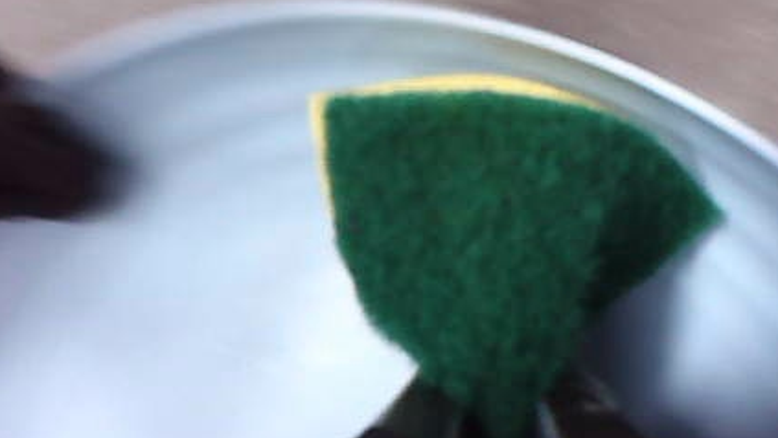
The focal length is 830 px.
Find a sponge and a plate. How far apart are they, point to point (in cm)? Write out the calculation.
Sponge: pixel (501, 205), depth ≈ 11.0 cm
Plate: pixel (170, 352), depth ≈ 17.6 cm
Offset across the image ≈ 7.7 cm
Depth offset = 17.6 - 11.0 = 6.6 cm
Distance = sqrt(offset across the image^2 + depth offset^2) = sqrt(7.7^2 + 6.6^2) = 10.1 cm
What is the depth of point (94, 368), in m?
0.176
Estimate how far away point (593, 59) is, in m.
0.145
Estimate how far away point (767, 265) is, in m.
0.148
